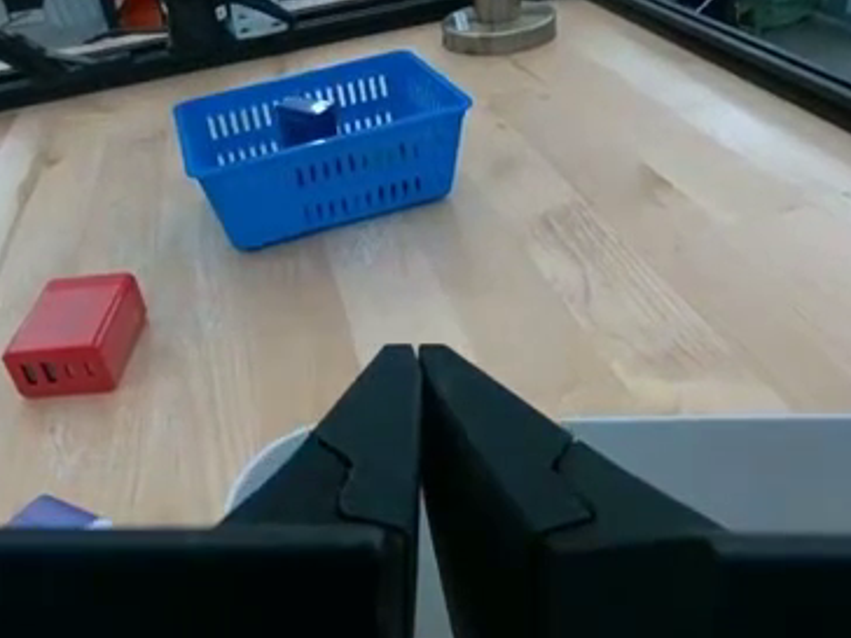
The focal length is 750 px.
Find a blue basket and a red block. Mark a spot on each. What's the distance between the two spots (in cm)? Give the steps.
Blue basket: at (286, 192), depth ≈ 40.8 cm
Red block: at (68, 349), depth ≈ 32.6 cm
Gap across the image ≈ 11.6 cm
Depth gap = 40.8 - 32.6 = 8.2 cm
Straight-line distance = √(gap across the image² + depth gap²) = √(11.6² + 8.2²) = 14.2 cm
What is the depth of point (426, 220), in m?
0.42
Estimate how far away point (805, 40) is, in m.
2.79
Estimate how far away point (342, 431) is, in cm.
7.5
